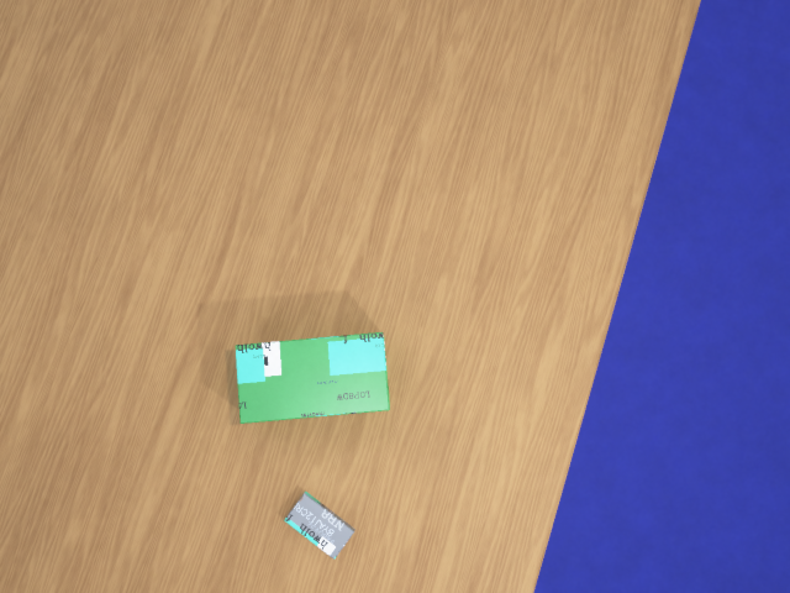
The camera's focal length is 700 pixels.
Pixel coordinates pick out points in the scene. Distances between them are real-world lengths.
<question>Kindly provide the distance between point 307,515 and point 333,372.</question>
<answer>12.3 cm</answer>
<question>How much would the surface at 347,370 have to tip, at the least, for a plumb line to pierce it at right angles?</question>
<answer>0 degrees</answer>
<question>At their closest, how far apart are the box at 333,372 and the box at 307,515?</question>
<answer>6.1 cm</answer>
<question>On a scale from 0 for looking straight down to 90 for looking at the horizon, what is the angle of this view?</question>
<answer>7 degrees</answer>
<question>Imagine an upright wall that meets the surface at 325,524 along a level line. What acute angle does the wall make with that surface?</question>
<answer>90 degrees</answer>
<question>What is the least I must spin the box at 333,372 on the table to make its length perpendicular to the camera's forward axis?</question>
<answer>5 degrees</answer>
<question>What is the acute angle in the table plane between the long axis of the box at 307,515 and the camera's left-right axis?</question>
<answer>37 degrees</answer>
